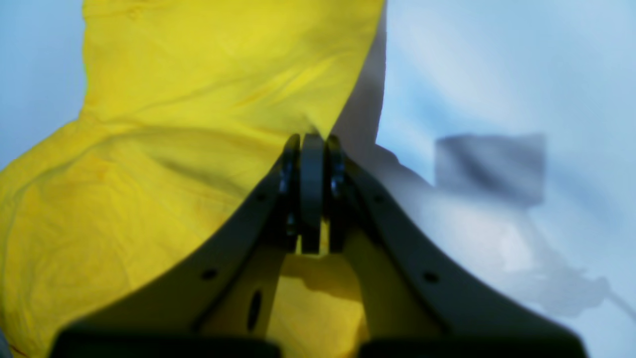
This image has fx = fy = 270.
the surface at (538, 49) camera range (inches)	4.3
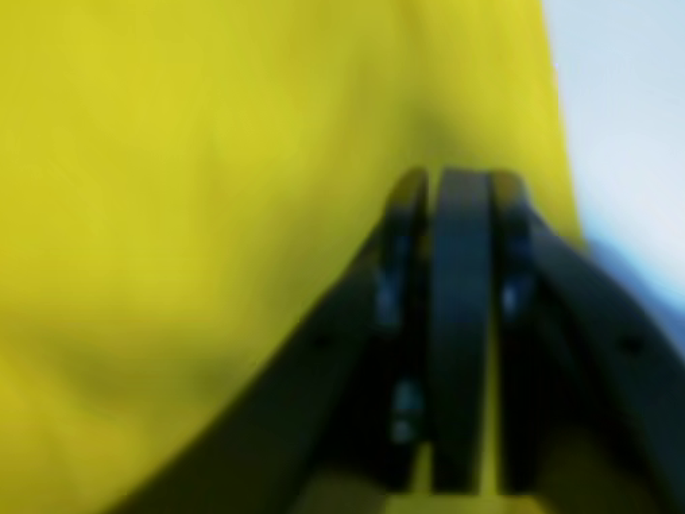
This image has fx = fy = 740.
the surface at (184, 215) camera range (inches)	6.0
